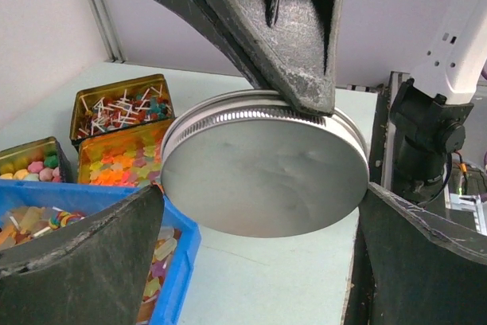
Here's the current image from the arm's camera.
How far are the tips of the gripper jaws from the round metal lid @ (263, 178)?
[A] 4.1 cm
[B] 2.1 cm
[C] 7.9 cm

[B] 2.1 cm

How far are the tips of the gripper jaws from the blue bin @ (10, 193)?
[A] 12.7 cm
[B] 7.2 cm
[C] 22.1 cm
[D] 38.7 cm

[D] 38.7 cm

